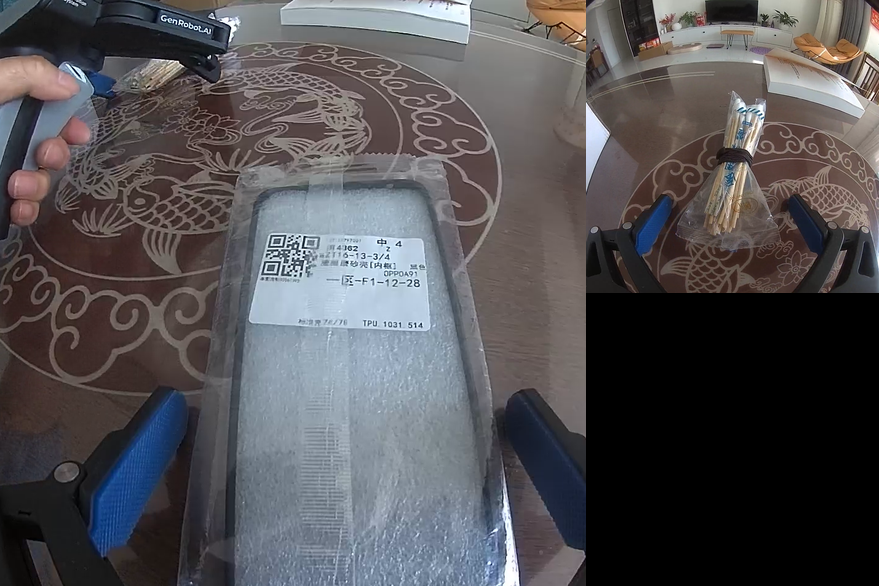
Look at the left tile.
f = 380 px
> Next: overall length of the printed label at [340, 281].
About 0.058 meters
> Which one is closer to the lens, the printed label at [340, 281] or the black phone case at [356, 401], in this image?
The black phone case
